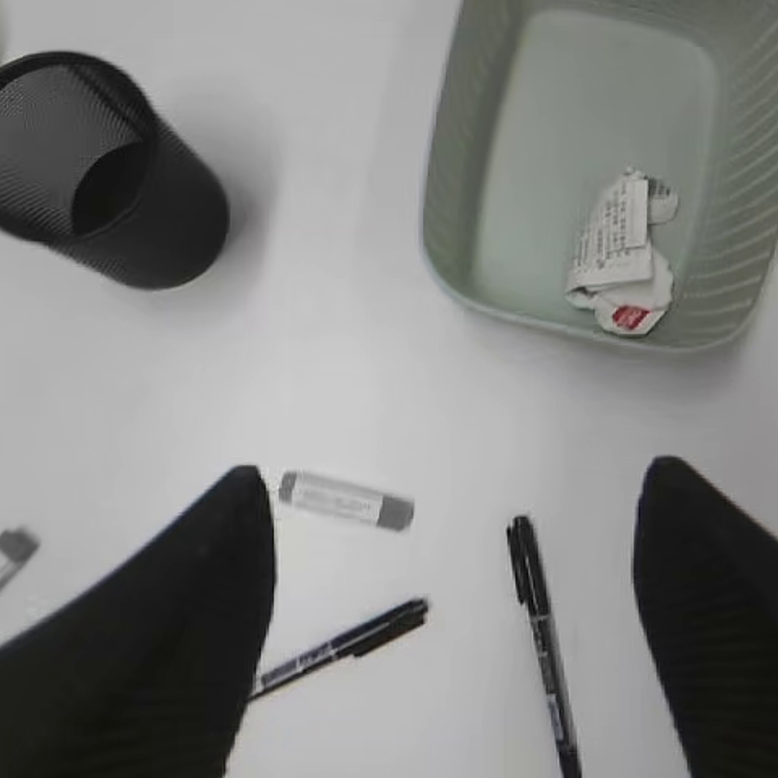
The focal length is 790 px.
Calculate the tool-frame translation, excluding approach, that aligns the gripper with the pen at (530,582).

3.8 cm right, 18.9 cm down

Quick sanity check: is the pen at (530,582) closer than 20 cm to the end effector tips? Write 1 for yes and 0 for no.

0

